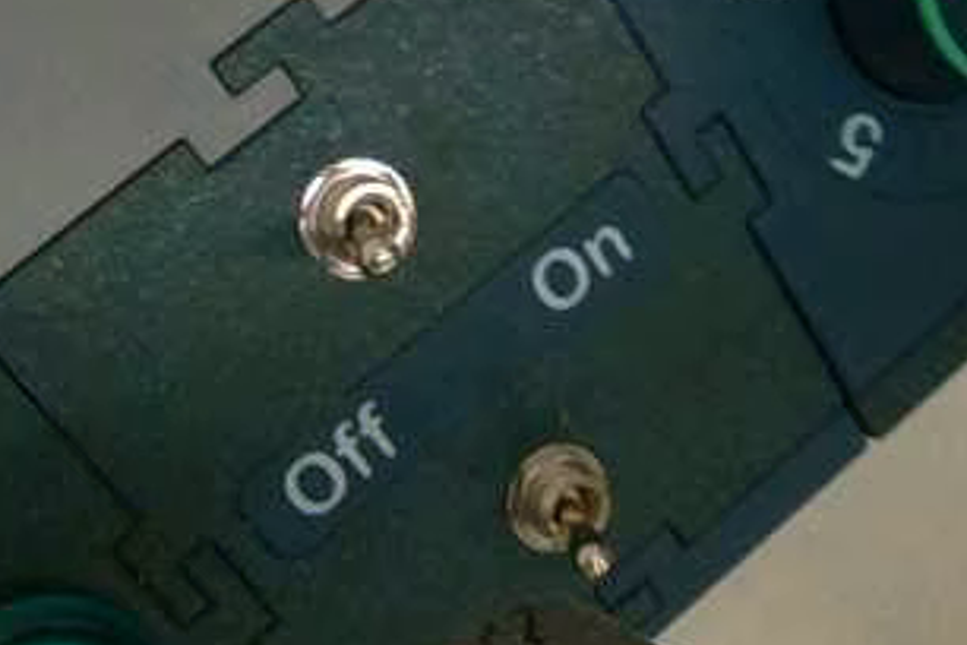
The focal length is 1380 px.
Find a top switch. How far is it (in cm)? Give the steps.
Pixel: (355, 219)
Edges: (295, 219), (415, 219)
Apparent span = 415 - 295 = 120 px
Actual span ≈ 1.7 cm
Distance from the camera = focal length · actual span / apparent span = 1380 · 1.7 / 120 = 19.6 cm
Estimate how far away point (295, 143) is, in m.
0.187
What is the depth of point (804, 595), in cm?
33.7
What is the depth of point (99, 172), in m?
0.179
